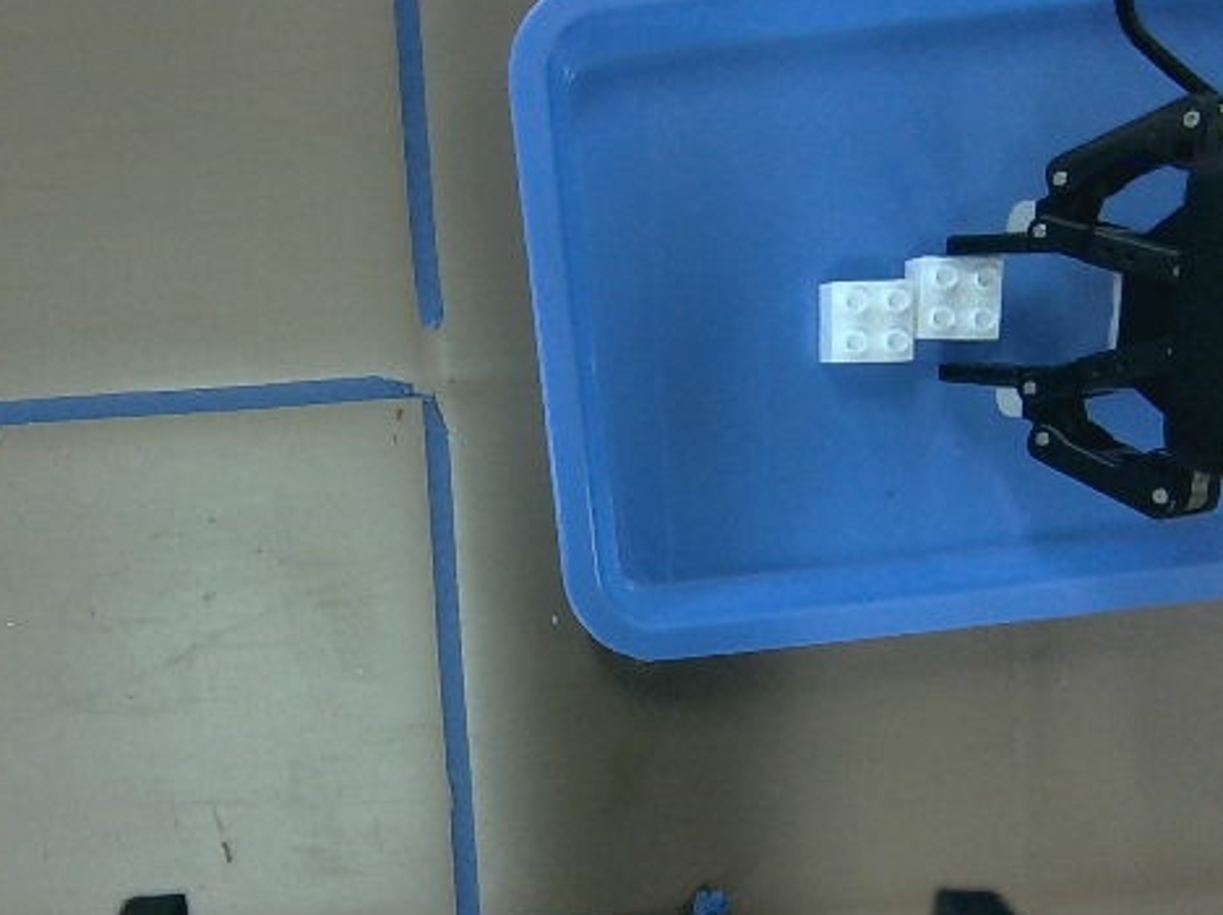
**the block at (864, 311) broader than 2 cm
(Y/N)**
Y

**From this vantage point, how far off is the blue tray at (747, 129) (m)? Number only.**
0.489

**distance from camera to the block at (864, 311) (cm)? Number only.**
47.5

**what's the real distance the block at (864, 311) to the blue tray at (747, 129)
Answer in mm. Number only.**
88

